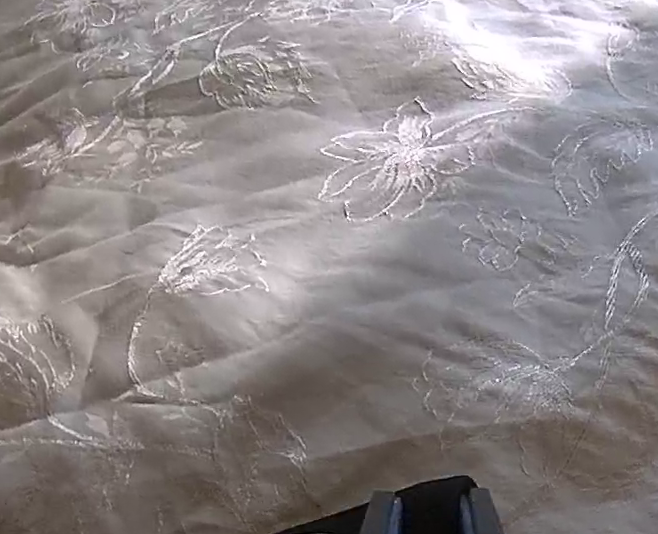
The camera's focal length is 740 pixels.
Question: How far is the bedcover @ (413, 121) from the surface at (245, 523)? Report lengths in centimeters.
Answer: 21.2 centimeters.

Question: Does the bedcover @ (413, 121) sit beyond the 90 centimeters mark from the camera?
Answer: Nope.

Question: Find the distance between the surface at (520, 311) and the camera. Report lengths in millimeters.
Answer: 264 millimeters.

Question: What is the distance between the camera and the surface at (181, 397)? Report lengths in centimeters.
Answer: 26.2 centimeters.

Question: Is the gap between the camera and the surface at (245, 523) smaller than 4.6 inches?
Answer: Nope.

